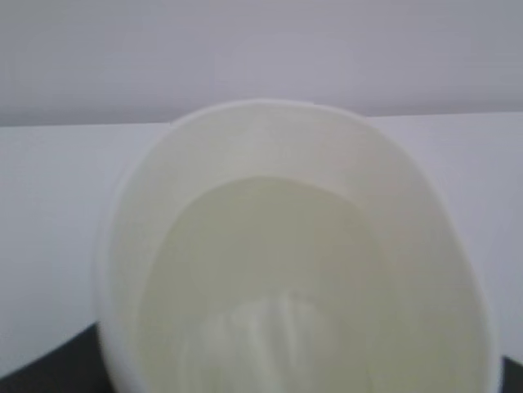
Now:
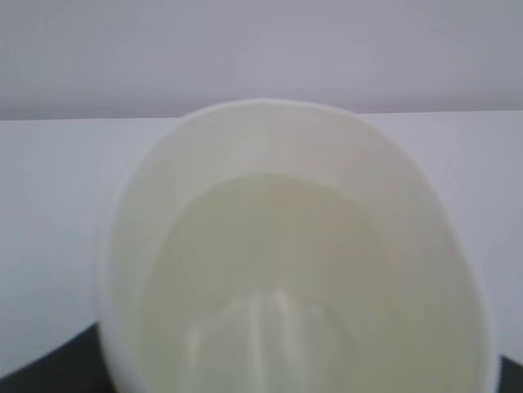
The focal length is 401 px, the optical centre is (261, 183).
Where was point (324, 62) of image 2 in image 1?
[300, 76]
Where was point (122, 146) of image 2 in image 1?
[115, 158]
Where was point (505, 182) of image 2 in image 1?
[455, 189]
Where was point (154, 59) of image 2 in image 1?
[143, 74]
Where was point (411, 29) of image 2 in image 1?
[378, 46]
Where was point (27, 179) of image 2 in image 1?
[30, 191]
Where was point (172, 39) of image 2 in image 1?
[159, 57]
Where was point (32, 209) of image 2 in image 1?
[36, 219]
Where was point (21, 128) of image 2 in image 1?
[20, 141]
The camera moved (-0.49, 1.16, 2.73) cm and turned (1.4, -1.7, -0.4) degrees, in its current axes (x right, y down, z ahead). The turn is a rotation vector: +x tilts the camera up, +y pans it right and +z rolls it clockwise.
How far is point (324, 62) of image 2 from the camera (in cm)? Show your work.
In image 1: (300, 76)
Lens distortion: small
Corrected for the turn = (300, 76) rotated by (-1.4, 1.7, 0.4) degrees = (312, 86)
Parallax in y = 86 − 62 = 24 px
Pixels from centre = 86 − 183 = -97 px
Depth = (focal length × move down − pixels from centre × move ahead) ÷ parallax = (401 × 1.16 − (-97) × 2.73) ÷ 24 = (465.16 − (-264.81)) ÷ 24 = 729.97 ÷ 24 = 30.4 cm
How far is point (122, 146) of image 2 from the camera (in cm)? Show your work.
In image 1: (115, 158)
Lens distortion: small
Corrected for the turn = (115, 158) rotated by (-1.4, 1.7, 0.4) degrees = (129, 167)
Parallax in y = 167 − 146 = 21 px
Pixels from centre = 167 − 183 = -16 px
Depth = (focal length × move down − pixels from centre × move ahead) ÷ parallax = (401 × 1.16 − (-16) × 2.73) ÷ 21 = (465.16 − (-43.68)) ÷ 21 = 508.84 ÷ 21 = 24.2 cm
